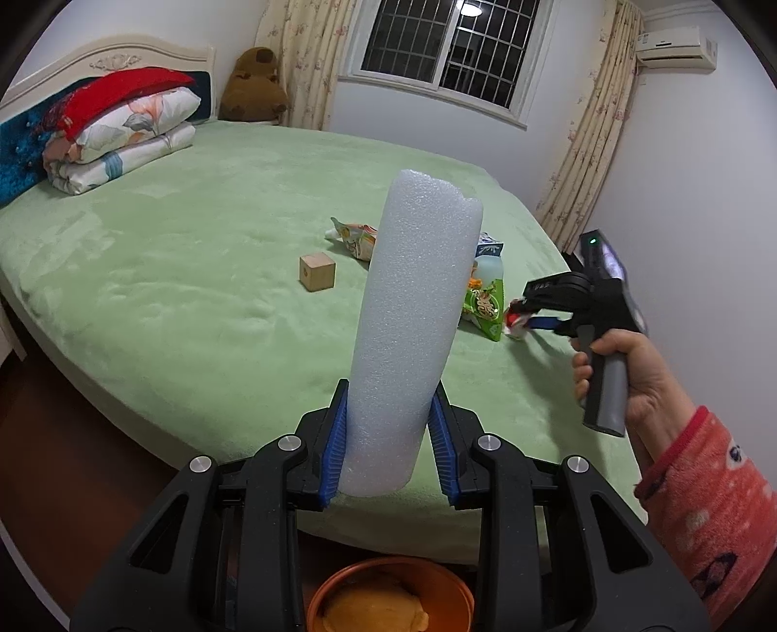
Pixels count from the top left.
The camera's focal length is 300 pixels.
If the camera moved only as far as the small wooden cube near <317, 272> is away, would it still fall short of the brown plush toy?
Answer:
yes
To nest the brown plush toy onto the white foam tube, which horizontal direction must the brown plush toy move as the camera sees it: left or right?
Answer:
right
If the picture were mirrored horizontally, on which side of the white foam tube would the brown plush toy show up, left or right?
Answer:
right
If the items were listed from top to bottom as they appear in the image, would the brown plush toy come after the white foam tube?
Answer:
no
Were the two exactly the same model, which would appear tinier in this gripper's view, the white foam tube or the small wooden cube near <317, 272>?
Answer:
the small wooden cube
